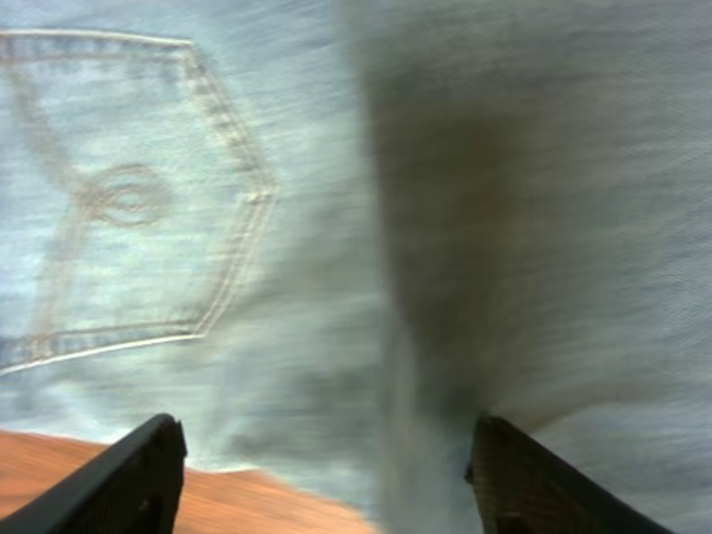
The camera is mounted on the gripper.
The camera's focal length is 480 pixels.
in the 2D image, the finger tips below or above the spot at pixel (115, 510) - above
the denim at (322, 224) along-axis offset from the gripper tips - 10 cm
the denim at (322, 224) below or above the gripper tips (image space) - above
